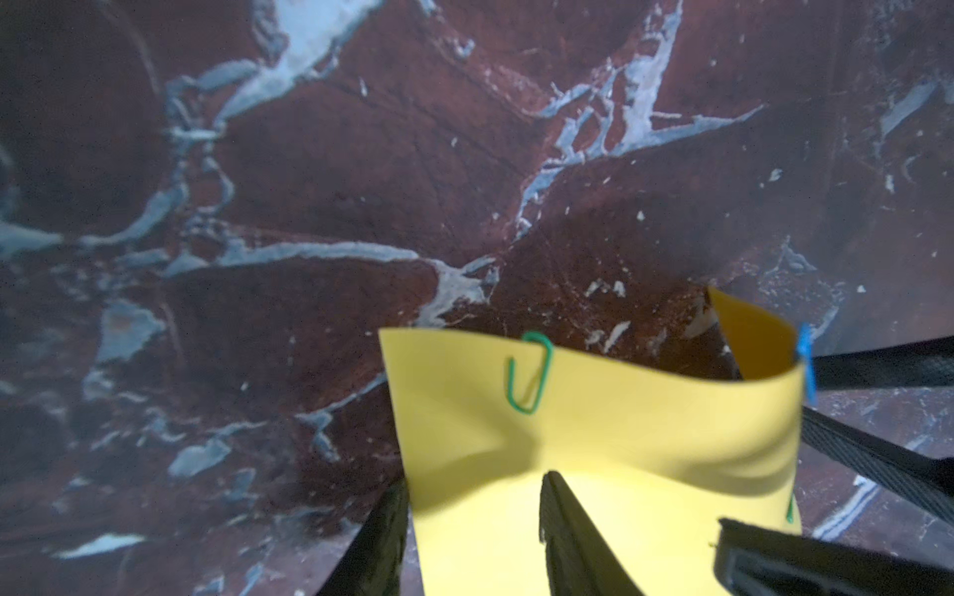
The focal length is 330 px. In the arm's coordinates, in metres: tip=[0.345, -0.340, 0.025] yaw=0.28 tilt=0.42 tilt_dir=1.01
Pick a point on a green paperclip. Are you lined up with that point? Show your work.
Green paperclip: pixel (531, 373)
Spot straight below the gripper: (471, 473)
Gap right in the image ≈ 0.018 m
Gap up in the image ≈ 0.028 m
Image right, in the arm's axes = (cos(yaw), sin(yaw)) = (cos(0.28), sin(0.28)) = (0.961, 0.276)
Image up, in the arm's axes = (-sin(yaw), cos(yaw)) = (-0.276, 0.961)
Move = gap right * image right + gap up * image up = 0.018 * (0.961, 0.276) + 0.028 * (-0.276, 0.961) = (0.010, 0.032) m
New position = tip + move = (0.345, -0.340) + (0.010, 0.032) = (0.355, -0.308) m
Length of the move = sqrt(0.010^2 + 0.032^2) = 0.034 m
Lined up (within 0.02 m)? 0.034 >= 0.02, so no
